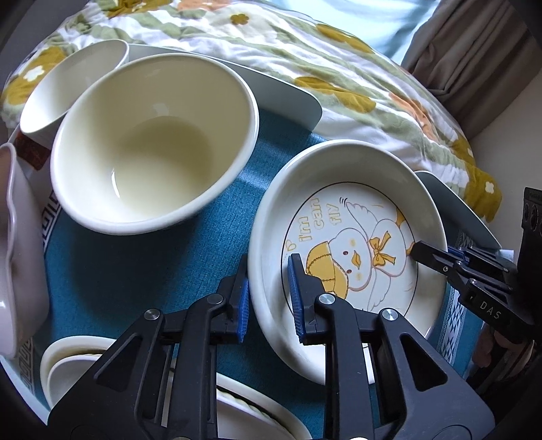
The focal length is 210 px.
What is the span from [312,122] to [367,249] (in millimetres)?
114

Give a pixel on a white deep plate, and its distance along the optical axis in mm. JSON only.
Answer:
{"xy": [356, 216], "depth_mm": 156}

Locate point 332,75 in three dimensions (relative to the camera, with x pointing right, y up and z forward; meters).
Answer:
(0.191, 0.411, 0.533)

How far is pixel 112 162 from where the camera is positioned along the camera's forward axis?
11.1 cm

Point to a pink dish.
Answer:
(17, 254)

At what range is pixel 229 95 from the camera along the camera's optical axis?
10.7 centimetres

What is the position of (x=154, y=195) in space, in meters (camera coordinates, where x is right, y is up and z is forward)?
(-0.075, 0.009, 0.120)

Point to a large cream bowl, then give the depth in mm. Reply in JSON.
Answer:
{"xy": [152, 145], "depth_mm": 126}

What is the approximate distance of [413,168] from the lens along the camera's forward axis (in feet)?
1.582

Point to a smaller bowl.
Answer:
[74,88]

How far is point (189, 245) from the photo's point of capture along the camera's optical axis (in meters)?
0.126

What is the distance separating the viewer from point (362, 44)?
661mm

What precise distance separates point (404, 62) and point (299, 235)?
1.410 meters

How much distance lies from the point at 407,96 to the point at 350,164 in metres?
0.769

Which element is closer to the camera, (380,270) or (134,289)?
(134,289)

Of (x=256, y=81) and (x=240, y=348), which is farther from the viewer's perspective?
(x=256, y=81)

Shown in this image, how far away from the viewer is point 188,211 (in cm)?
7.0

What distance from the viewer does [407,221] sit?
167 millimetres

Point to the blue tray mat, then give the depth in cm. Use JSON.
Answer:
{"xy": [152, 270], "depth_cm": 11.5}

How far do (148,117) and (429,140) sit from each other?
75.2 cm

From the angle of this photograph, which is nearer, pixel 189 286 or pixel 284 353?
pixel 284 353

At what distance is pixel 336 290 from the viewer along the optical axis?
0.133 m
